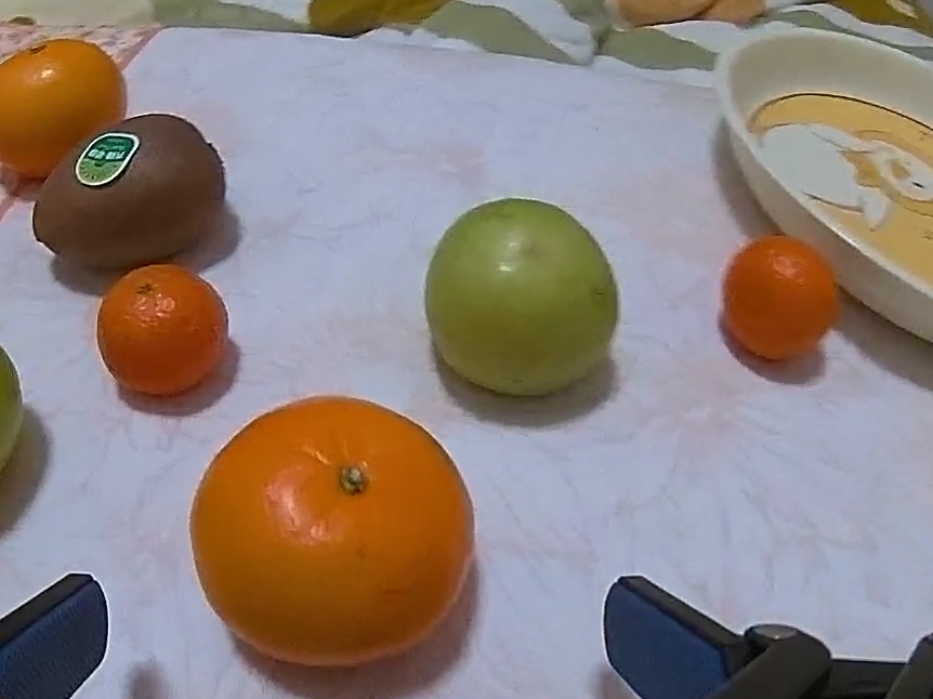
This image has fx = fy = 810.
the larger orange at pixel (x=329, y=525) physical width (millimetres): 57
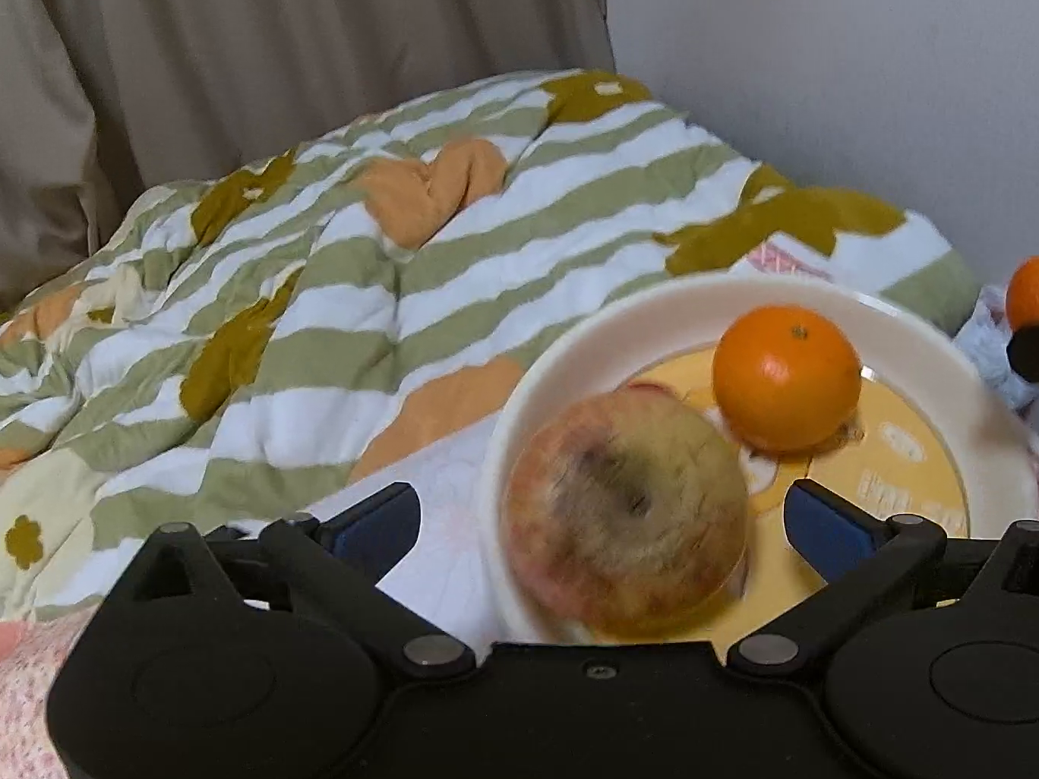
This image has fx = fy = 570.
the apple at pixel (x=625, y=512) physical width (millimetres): 70
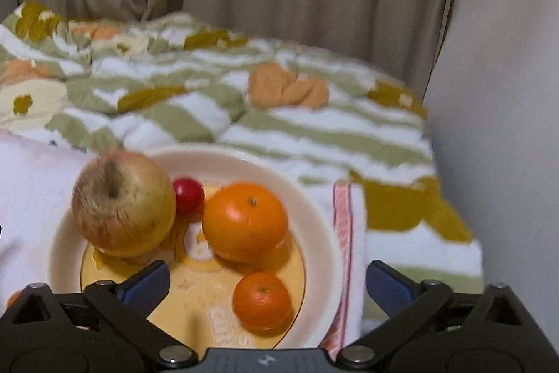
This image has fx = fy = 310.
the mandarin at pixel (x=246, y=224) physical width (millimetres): 56
